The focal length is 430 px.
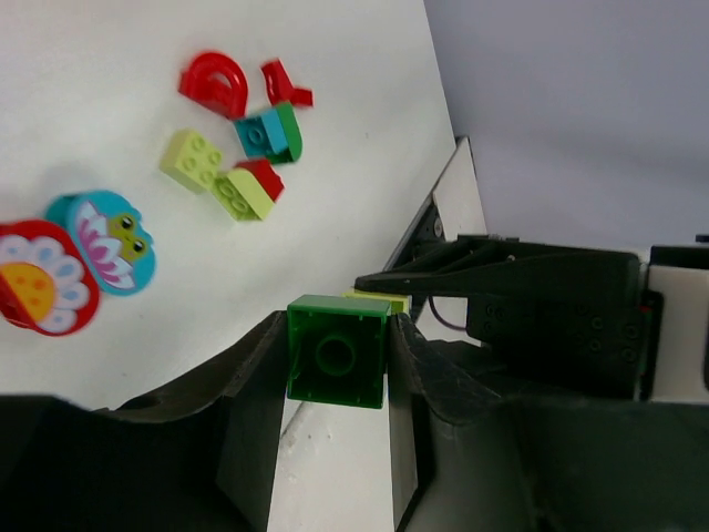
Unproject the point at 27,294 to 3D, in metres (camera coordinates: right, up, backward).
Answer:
(-0.157, -0.010, -0.208)

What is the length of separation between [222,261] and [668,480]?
34.0cm

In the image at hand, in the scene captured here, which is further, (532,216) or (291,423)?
(532,216)

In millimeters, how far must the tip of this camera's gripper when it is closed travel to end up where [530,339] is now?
123

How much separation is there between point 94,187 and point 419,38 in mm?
513

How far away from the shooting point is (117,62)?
0.267m

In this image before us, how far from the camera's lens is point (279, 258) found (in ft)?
1.312

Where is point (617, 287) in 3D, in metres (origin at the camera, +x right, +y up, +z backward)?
(0.107, -0.006, -0.172)

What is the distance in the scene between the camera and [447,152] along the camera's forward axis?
71.5 cm

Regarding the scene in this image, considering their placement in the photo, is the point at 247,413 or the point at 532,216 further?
the point at 532,216

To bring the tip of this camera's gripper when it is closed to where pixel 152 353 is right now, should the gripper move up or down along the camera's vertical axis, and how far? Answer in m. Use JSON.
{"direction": "down", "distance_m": 0.039}

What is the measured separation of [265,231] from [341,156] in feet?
0.466

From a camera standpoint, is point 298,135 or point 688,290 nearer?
point 688,290

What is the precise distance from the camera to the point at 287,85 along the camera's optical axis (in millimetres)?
372

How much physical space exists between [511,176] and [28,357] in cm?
77.6

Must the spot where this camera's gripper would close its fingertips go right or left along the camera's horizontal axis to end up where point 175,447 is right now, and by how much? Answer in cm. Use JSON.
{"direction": "left", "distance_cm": 1.7}

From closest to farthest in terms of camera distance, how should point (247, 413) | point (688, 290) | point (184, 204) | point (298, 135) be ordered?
point (247, 413) < point (688, 290) < point (184, 204) < point (298, 135)

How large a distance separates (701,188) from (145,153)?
2.588 ft

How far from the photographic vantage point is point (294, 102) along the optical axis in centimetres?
39.1

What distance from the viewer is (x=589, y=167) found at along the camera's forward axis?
72.7 cm

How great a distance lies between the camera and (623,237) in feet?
2.588

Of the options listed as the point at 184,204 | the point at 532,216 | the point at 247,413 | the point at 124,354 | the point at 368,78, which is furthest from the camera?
the point at 532,216

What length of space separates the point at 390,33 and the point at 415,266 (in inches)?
16.93

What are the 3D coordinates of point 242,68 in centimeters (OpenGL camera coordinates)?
(-8.8, 16.6, -34.9)

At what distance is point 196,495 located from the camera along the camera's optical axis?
0.066 m

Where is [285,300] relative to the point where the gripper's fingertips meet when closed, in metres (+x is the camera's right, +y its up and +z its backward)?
(-0.056, -0.010, -0.261)

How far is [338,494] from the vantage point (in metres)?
0.503
